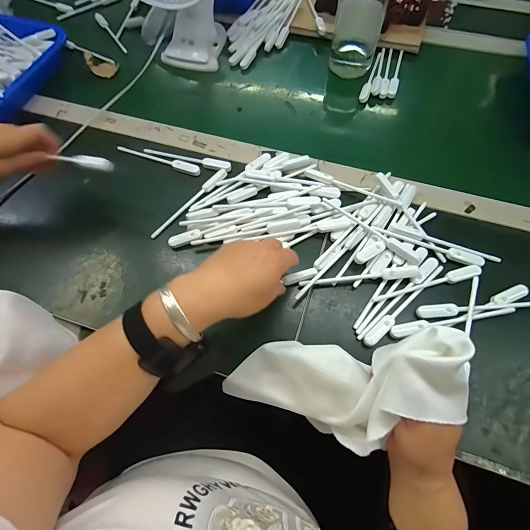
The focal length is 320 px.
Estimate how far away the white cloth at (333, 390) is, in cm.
31.0
